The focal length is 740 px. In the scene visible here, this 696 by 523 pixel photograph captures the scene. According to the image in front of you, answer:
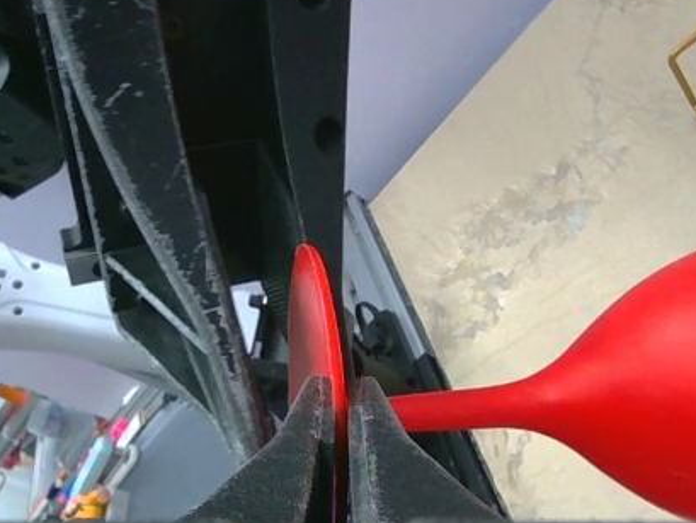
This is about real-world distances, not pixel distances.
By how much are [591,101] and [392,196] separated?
22.3 centimetres

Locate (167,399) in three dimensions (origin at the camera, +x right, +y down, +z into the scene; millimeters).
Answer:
(-225, 172, 911)

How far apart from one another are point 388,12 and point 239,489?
66.5 cm

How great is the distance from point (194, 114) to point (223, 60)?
0.049ft

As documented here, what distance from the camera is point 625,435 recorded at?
0.162 metres

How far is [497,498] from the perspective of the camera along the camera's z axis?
47.9 centimetres

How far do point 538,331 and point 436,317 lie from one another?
109 mm

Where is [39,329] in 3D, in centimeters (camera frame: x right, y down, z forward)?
(-20.0, 4.4, 47.8)

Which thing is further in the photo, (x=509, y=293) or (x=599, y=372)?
(x=509, y=293)

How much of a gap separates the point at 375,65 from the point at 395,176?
109 millimetres

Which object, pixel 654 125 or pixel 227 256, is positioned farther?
pixel 654 125

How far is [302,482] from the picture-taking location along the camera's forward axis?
8.9 cm

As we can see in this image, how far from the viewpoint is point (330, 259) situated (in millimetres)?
179

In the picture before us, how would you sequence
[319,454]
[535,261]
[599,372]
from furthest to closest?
[535,261]
[599,372]
[319,454]

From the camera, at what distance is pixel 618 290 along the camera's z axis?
480 mm

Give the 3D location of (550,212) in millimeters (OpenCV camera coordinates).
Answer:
(153, -37, 563)

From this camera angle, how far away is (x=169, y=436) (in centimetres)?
86.8

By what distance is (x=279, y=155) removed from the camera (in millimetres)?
179

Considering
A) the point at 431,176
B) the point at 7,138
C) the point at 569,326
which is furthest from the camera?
the point at 431,176

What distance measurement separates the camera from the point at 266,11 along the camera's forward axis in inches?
6.62

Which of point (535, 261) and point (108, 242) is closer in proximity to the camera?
point (108, 242)

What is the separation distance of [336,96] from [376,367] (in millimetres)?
385

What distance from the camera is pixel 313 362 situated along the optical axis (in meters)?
0.155
